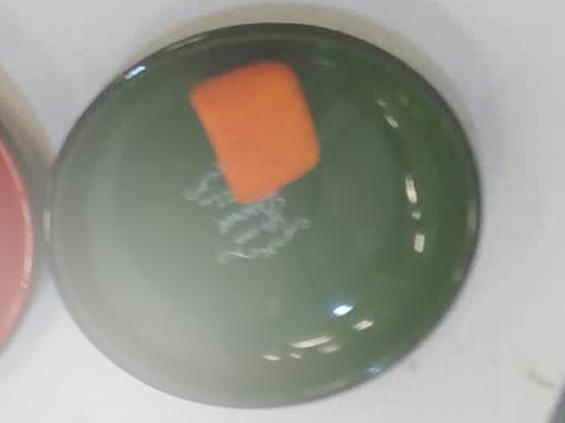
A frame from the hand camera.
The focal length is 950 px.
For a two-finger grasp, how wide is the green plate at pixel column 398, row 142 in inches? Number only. 8.7
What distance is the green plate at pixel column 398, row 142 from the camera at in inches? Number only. 19.4
